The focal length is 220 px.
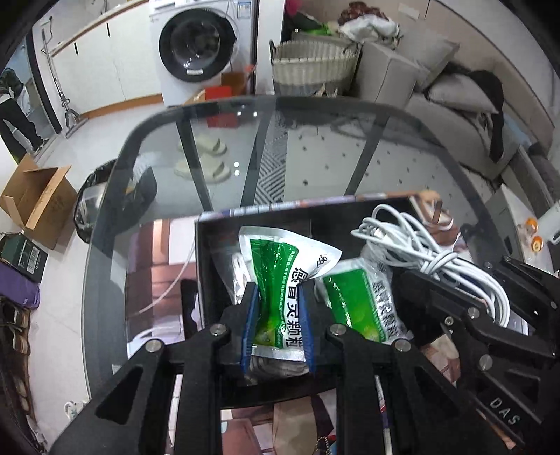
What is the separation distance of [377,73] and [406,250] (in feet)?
3.803

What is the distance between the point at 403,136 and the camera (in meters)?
0.380

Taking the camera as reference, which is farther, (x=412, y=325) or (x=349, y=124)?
(x=349, y=124)

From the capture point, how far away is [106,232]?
0.210 m

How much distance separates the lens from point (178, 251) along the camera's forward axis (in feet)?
0.657

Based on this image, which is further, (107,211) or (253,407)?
(107,211)

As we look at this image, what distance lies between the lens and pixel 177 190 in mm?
276

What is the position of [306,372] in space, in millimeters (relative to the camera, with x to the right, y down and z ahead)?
(18, 94, 122)

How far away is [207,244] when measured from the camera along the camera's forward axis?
140 mm

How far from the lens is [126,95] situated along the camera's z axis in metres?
1.055

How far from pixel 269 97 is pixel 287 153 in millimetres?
169

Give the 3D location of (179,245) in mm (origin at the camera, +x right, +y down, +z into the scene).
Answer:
(-102, 13, 204)

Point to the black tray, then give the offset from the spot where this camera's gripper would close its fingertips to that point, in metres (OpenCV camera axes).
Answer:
(207,266), offset (-0.045, -0.014, -0.002)

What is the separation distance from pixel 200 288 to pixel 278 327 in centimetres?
4.9

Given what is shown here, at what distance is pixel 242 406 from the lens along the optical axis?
0.083 metres

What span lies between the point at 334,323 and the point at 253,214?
0.287 feet

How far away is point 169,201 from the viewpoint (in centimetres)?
26.3

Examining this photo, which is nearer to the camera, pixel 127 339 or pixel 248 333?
pixel 248 333
